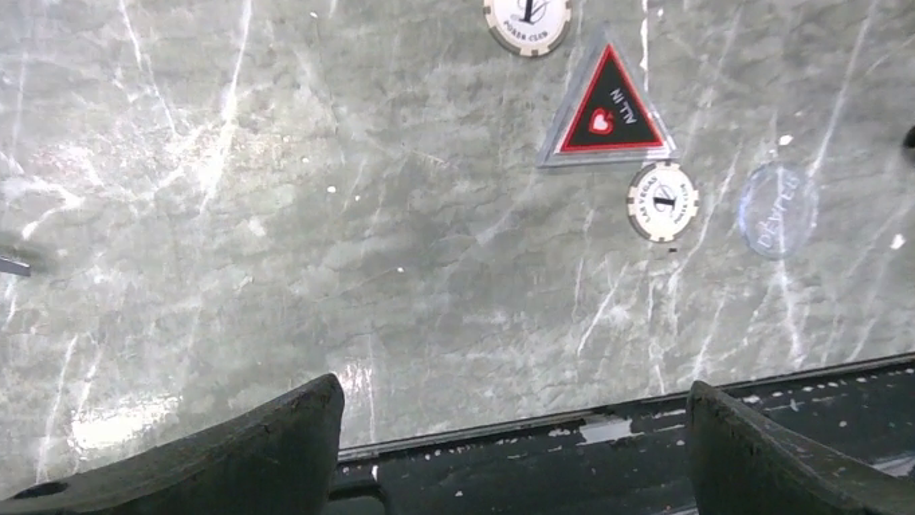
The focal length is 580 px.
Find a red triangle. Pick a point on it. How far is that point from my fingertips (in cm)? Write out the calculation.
Where the fingertips would meet: at (512, 388), depth ≈ 14.9 cm
Red triangle: at (615, 125), depth ≈ 26.9 cm
Forward = object depth - fingertip depth = 26.9 - 14.9 = 12.0 cm
Right of the fingertips ≈ 4.3 cm
Down from the fingertips ≈ -10.8 cm
Total distance = √(forward² + right² + down²) = √(12.0² + 4.3² + (-10.8)²) = 16.7 cm
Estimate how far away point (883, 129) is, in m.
0.330
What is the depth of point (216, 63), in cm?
22.4
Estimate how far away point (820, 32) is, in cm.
30.5
